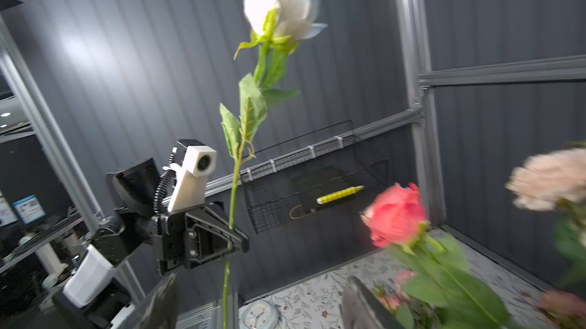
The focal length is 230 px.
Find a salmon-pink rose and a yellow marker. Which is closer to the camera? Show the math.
Salmon-pink rose: pixel (394, 216), depth ≈ 25.7 cm
Yellow marker: pixel (352, 190), depth ≈ 58.9 cm
Depths: 25.7 < 58.9
Closer to the camera: salmon-pink rose
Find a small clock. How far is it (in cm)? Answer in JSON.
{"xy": [257, 318], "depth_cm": 64.7}
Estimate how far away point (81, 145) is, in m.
0.634
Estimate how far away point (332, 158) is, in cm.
71.9
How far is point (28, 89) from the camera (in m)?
0.575
